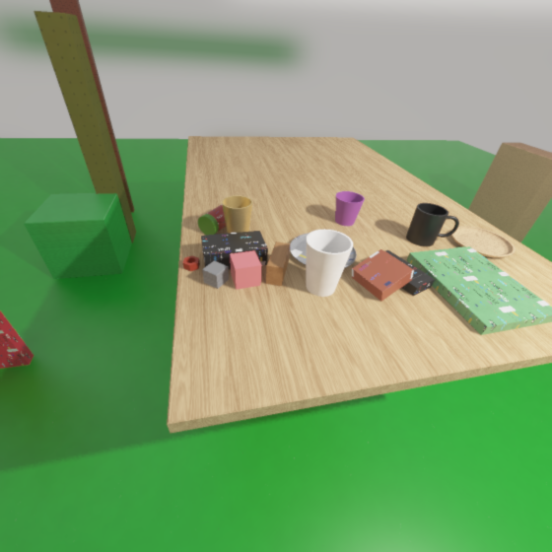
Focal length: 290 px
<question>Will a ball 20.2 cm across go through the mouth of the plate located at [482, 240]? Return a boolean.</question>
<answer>false</answer>
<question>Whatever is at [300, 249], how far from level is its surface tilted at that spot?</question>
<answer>~2°</answer>
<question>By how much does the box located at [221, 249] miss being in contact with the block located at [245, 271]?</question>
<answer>~1.3 cm</answer>
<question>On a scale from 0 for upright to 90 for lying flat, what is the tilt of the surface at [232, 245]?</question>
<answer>~90°</answer>
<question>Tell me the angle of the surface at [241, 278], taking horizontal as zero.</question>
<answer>~90°</answer>
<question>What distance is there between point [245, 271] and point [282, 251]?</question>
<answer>~9.8 cm</answer>
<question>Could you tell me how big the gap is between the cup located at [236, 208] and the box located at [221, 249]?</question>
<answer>~1.9 cm</answer>
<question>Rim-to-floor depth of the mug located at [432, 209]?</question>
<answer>~8.6 cm</answer>
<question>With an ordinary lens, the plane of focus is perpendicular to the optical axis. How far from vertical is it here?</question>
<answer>~38°</answer>
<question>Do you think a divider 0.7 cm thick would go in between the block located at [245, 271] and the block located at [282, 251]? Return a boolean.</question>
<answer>true</answer>
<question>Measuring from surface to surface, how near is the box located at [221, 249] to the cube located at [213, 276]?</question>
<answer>~0.9 cm</answer>
